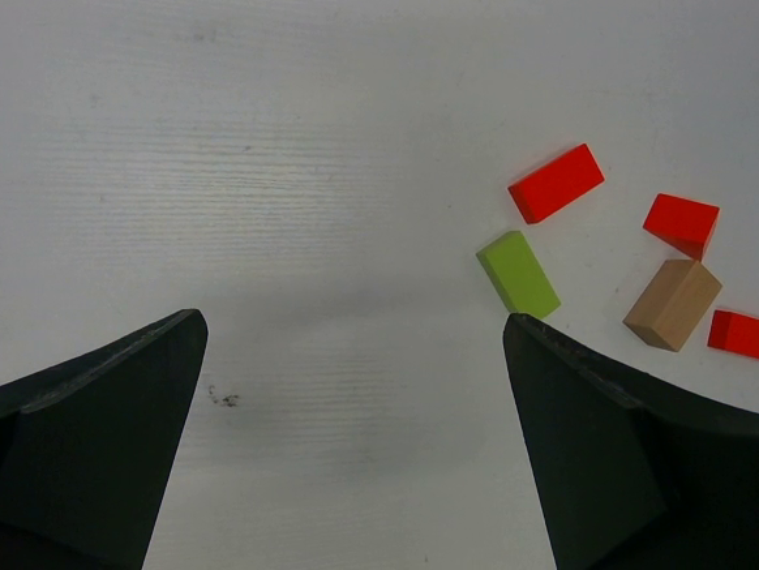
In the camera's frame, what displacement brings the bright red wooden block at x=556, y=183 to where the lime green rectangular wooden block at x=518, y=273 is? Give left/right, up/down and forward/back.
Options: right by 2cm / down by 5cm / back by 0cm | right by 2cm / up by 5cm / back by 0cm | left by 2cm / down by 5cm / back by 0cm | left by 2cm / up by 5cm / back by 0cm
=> left by 2cm / down by 5cm / back by 0cm
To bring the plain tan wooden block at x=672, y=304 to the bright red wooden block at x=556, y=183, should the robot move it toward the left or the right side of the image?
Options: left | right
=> left
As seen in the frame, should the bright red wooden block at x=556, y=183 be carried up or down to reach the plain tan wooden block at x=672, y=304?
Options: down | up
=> down
